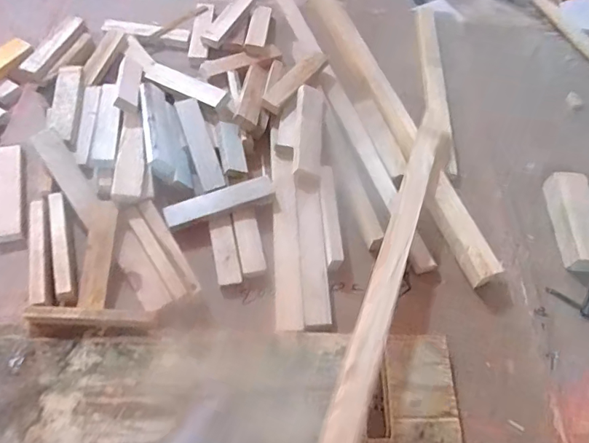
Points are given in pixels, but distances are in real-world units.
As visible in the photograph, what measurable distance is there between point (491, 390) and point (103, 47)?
2.679 feet

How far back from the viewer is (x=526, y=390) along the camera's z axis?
23.71 inches

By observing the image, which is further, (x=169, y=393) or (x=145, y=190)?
(x=145, y=190)

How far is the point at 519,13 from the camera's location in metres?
2.18

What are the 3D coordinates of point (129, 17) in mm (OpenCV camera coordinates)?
(-326, -405, 927)

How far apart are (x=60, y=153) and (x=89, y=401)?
34.7 centimetres

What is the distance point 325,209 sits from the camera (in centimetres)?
68.6

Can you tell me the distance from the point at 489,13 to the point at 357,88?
5.711ft

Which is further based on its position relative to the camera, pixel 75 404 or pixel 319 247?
pixel 319 247

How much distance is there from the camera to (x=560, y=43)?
96.1 cm

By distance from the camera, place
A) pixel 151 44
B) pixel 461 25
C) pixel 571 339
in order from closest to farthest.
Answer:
1. pixel 571 339
2. pixel 151 44
3. pixel 461 25

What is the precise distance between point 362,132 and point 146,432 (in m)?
0.53

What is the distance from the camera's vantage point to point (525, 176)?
2.533 ft

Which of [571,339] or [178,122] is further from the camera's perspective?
[178,122]

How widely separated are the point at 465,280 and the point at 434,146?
20.9cm

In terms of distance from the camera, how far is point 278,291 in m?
0.63

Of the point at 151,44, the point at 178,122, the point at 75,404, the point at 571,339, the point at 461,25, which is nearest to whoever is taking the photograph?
the point at 75,404

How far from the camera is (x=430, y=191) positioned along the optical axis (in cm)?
70.0

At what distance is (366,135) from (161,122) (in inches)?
12.77

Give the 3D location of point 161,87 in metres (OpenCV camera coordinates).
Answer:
(-0.218, -0.221, 0.769)

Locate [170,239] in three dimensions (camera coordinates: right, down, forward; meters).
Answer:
(-0.170, 0.024, 0.640)

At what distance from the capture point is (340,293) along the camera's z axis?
0.63 m

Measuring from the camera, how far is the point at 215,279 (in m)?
0.64
